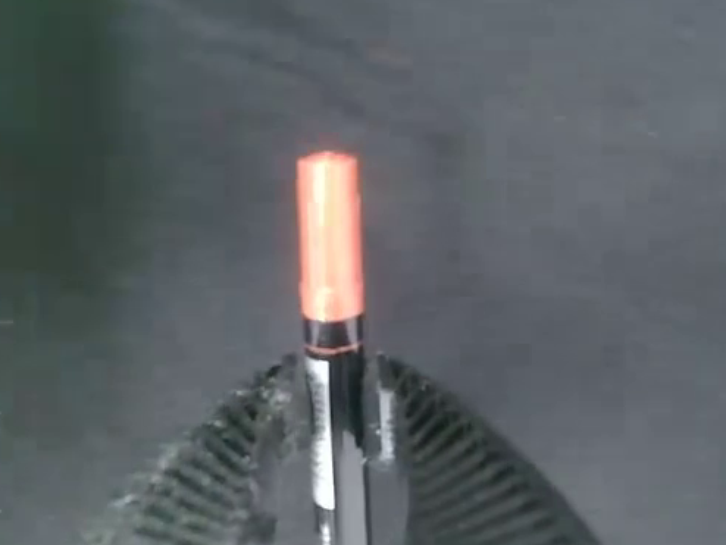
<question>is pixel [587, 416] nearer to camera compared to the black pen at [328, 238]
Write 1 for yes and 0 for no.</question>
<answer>0</answer>
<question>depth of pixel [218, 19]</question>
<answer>approx. 13.1 cm</answer>
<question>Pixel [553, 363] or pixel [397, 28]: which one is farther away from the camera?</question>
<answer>pixel [553, 363]</answer>
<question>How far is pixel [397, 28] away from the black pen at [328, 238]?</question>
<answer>approx. 4.5 cm</answer>
